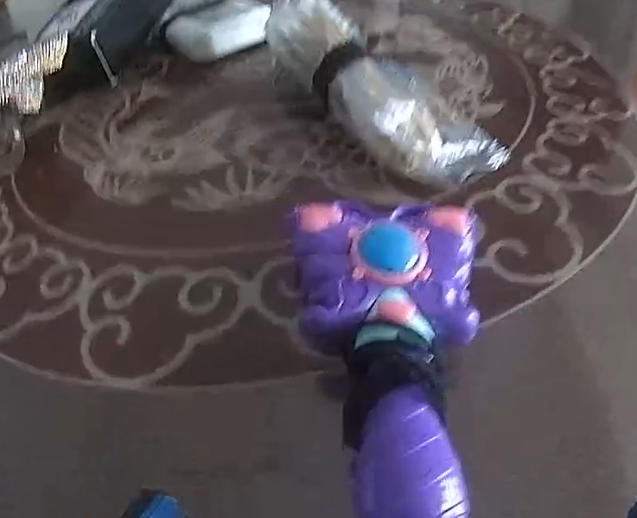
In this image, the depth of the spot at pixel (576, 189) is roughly 178 mm.
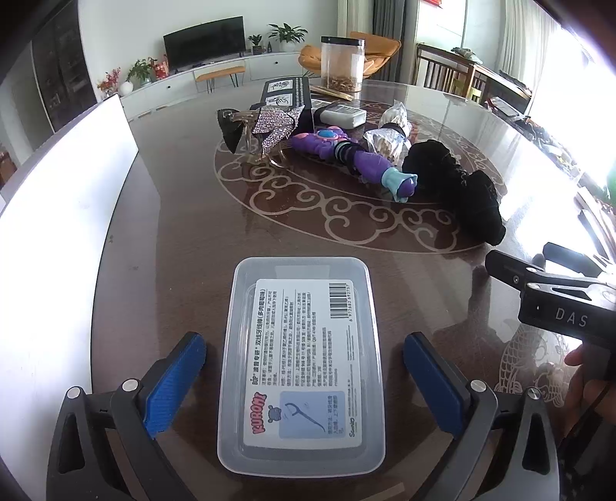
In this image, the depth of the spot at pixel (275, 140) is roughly 155 mm.
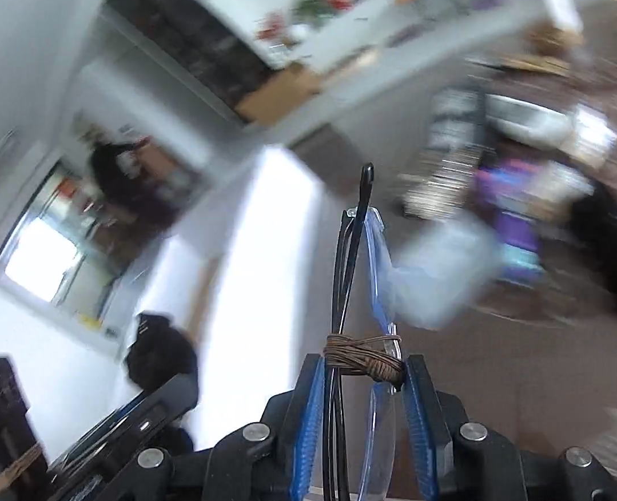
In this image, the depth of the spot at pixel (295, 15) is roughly 2628 mm.
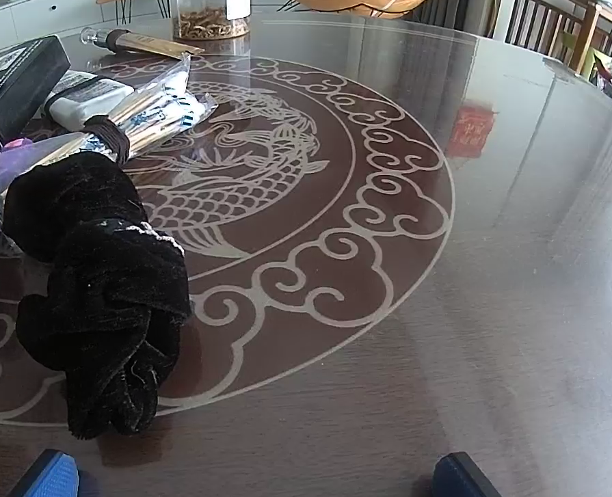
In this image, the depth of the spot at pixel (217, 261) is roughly 156 mm.
